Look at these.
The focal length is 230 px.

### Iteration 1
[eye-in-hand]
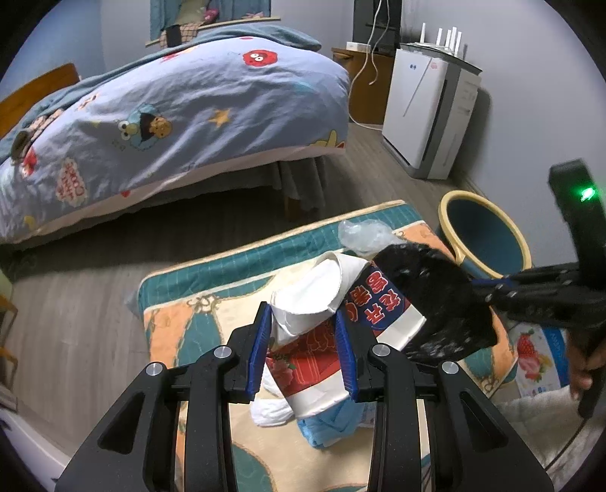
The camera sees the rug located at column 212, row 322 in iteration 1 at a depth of 288 mm.

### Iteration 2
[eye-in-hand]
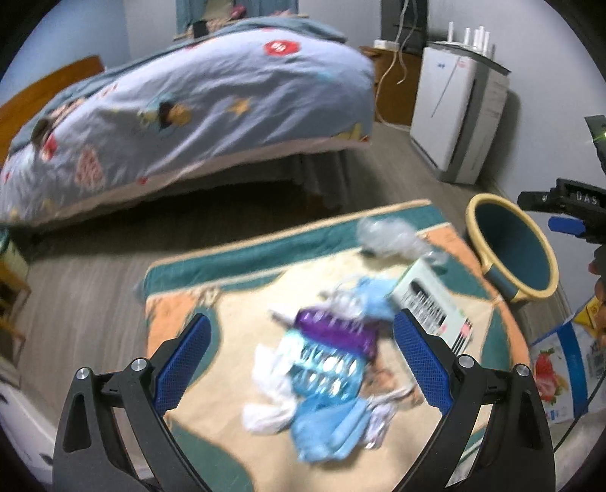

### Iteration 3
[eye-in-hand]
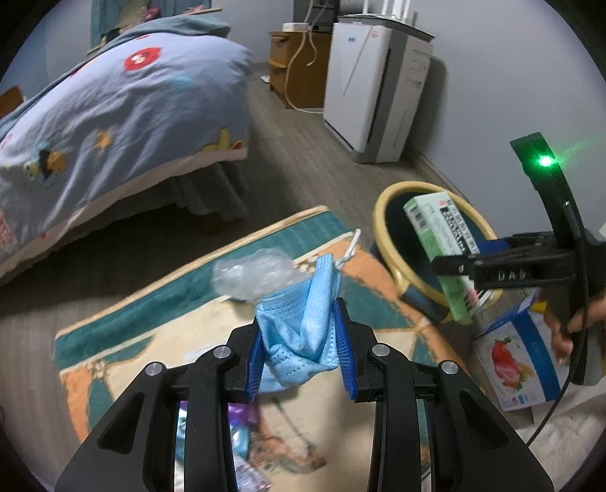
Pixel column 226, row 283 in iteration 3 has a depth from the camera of 237 mm.
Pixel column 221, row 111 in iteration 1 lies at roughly 408 mm from the camera.

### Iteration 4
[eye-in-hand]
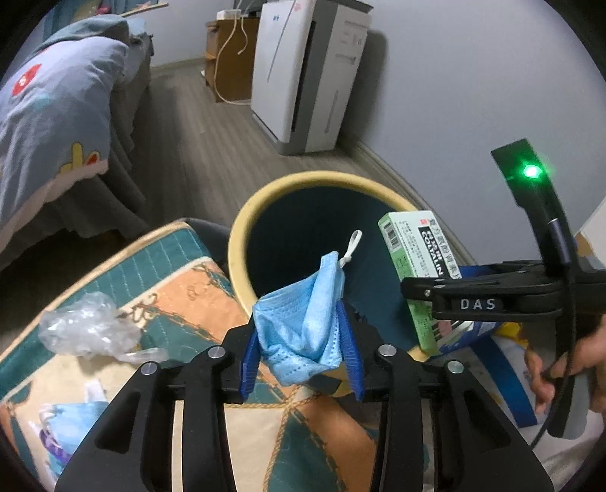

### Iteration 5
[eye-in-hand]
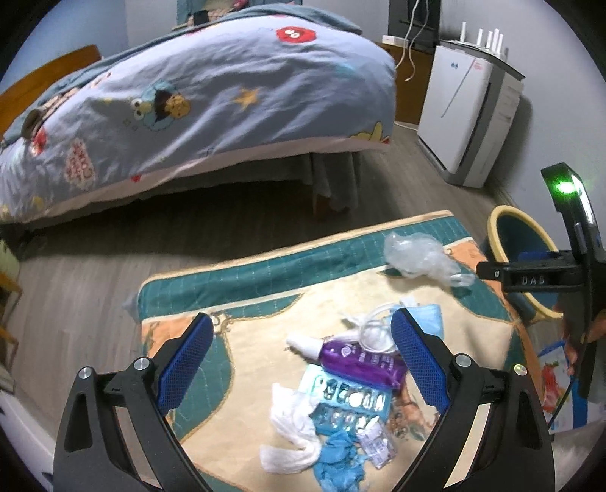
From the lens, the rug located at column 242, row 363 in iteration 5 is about 222 mm away.
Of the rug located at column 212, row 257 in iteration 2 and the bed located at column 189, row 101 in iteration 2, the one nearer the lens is the rug.
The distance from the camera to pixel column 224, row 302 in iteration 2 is 287 mm.
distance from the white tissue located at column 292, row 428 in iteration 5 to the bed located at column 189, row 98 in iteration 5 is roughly 541 mm
